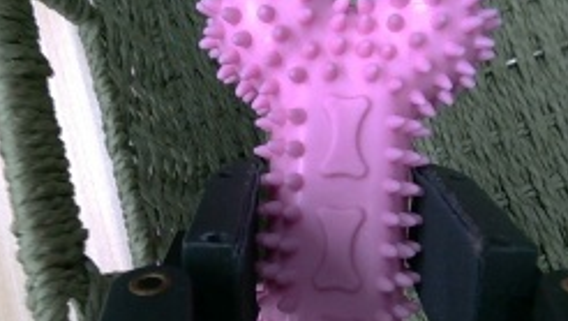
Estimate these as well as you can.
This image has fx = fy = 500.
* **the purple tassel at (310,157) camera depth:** no purple tassel in this image
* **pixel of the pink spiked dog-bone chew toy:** (340,153)
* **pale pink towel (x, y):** no pale pink towel visible
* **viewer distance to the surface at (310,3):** 9 centimetres
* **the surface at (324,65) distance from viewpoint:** 8 centimetres
